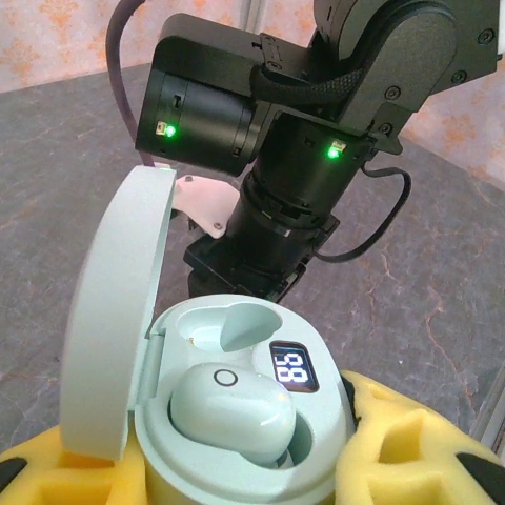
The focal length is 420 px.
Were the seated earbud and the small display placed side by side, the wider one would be the seated earbud.
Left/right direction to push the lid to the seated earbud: right.
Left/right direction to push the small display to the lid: left.
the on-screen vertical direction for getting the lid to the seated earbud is down
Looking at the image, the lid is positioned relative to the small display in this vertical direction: up.
